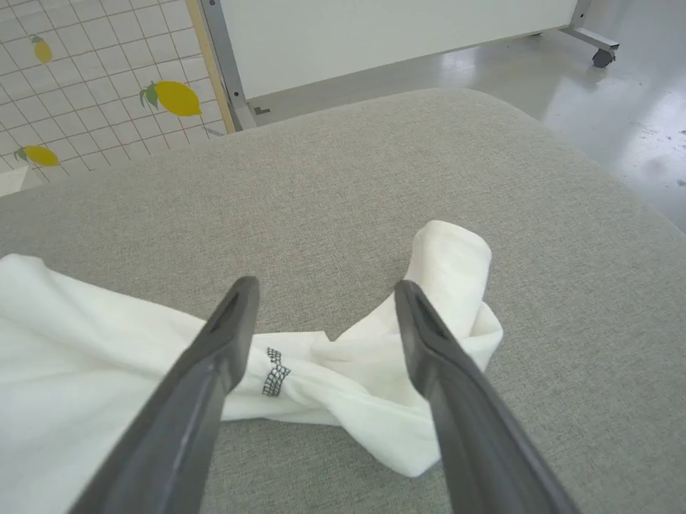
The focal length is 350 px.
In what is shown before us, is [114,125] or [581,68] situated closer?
[114,125]

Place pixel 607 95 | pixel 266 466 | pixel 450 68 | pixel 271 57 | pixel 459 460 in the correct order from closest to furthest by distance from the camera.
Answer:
pixel 459 460 < pixel 266 466 < pixel 271 57 < pixel 607 95 < pixel 450 68

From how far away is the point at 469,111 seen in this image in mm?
390

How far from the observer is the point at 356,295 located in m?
0.232

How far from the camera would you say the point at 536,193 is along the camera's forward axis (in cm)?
30.0

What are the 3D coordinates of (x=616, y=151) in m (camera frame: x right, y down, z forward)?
(0.687, -0.265, 0.925)

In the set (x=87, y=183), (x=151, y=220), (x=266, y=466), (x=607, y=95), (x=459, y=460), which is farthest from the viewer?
(x=607, y=95)

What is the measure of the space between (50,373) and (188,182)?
194 mm

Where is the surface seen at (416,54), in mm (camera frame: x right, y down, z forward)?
(231, -634, 1117)

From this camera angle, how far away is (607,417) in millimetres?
192

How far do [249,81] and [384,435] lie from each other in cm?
105.4

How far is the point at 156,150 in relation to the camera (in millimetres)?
831

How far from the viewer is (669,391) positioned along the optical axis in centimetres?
20.0

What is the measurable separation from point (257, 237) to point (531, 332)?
0.192m

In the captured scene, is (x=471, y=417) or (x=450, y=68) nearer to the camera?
(x=471, y=417)

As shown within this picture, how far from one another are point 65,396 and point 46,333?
0.121 feet

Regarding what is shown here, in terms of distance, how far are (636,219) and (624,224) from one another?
0.012 meters

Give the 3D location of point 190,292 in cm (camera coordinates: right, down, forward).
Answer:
(-10.3, 2.4, 23.2)

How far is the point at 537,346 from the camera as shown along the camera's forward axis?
21.6 centimetres

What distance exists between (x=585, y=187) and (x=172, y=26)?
76.3 cm

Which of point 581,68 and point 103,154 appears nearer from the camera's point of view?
point 103,154

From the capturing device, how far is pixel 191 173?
328mm

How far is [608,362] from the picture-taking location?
211 millimetres
